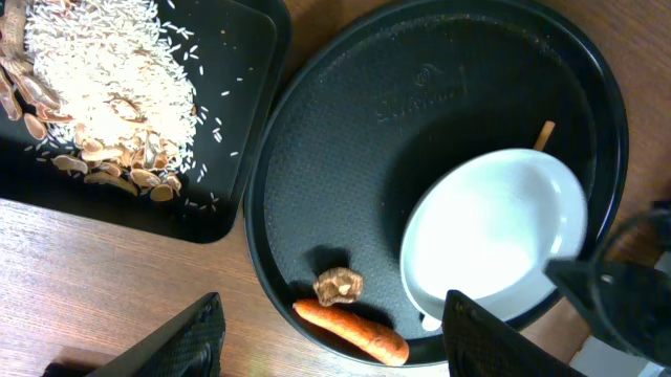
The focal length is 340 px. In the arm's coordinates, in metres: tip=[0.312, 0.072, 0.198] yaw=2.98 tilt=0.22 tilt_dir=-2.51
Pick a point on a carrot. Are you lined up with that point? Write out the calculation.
Carrot: at (364, 333)
Going straight down, the gripper lands at: (298, 157)
Error right in the image: about 0.059 m
Error up in the image: about -0.173 m
Image right, in the arm's axes = (cos(yaw), sin(yaw)) = (cos(2.98), sin(2.98)) = (-0.987, 0.161)
Image up, in the arm's axes = (-sin(yaw), cos(yaw)) = (-0.161, -0.987)
Move = error right * image right + error up * image up = 0.059 * (-0.987, 0.161) + (-0.173) * (-0.161, -0.987) = (-0.030, 0.180) m
Target = tip + move = (0.312, 0.072) + (-0.030, 0.180) = (0.282, 0.252) m
Length of the move = sqrt((-0.030)^2 + 0.180^2) = 0.182 m
Lined up (within 0.02 m)? 0.182 >= 0.02, so no
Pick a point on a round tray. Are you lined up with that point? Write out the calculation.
Round tray: at (436, 85)
Going straight down, the gripper lands at: (298, 157)
Error right in the image: about 0.118 m
Error up in the image: about 0.060 m
Image right, in the arm's axes = (cos(yaw), sin(yaw)) = (cos(2.98), sin(2.98)) = (-0.987, 0.161)
Image up, in the arm's axes = (-sin(yaw), cos(yaw)) = (-0.161, -0.987)
Move = error right * image right + error up * image up = 0.118 * (-0.987, 0.161) + 0.060 * (-0.161, -0.987) = (-0.126, -0.040) m
Target = tip + move = (0.312, 0.072) + (-0.126, -0.040) = (0.186, 0.032) m
Length of the move = sqrt((-0.126)^2 + (-0.040)^2) = 0.132 m
Lined up (within 0.02 m)? 0.132 >= 0.02, so no
